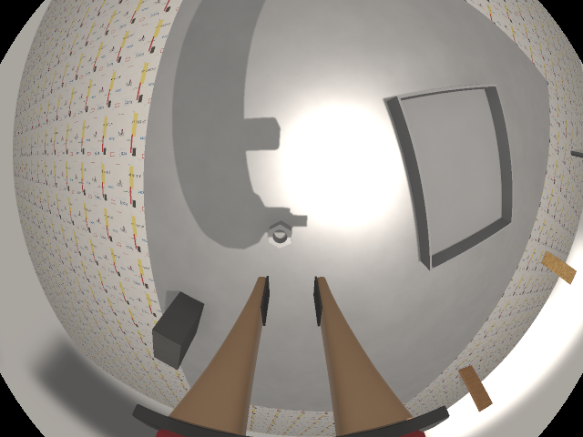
Q: Distance of the point at <318, 228> from the lens?
(A) 0.240 m
(B) 0.146 m
A: (A) 0.240 m
Q: Looking at this photo, what's the depth of the nut located at <278, 240>?
(A) 0.238 m
(B) 0.114 m
(C) 1.049 m
(D) 0.500 m
A: (A) 0.238 m
Q: distance camera the tray located at <455, 167>
(A) 0.095 m
(B) 0.202 m
A: (B) 0.202 m
Q: For this image, determine the depth of the box located at <177, 330>.
(A) 0.220 m
(B) 0.466 m
A: (A) 0.220 m
Q: Estimate the distance from the camera to the point at <415, 41>.
(A) 0.156 m
(B) 0.242 m
(C) 0.101 m
A: (A) 0.156 m
